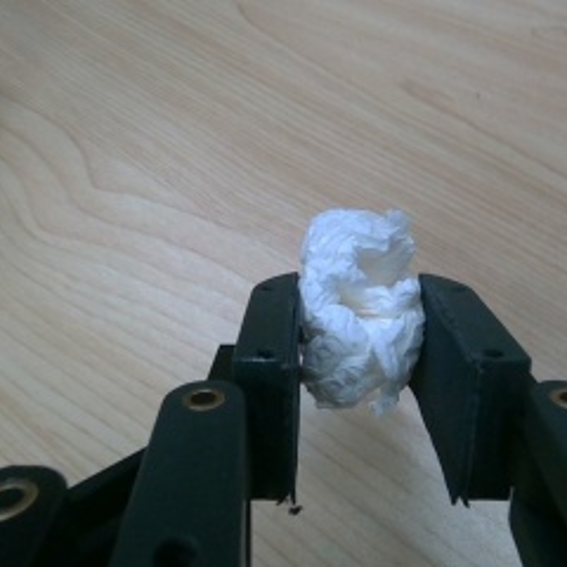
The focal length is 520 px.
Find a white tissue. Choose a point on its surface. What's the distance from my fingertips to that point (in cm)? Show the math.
Where the fingertips would meet: at (356, 313), depth ≈ 11.2 cm
White tissue: at (362, 313), depth ≈ 9.5 cm
Ahead = object depth - fingertip depth = 9.5 - 11.2 = -1.7 cm
Right of the fingertips ≈ 0.0 cm
Down from the fingertips ≈ -0.1 cm
Total distance = √(ahead² + right² + down²) = √((-1.7)² + 0.0² + (-0.1)²) = 1.7 cm
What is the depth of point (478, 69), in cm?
20.8
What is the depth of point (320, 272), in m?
0.095
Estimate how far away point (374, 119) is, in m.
0.200
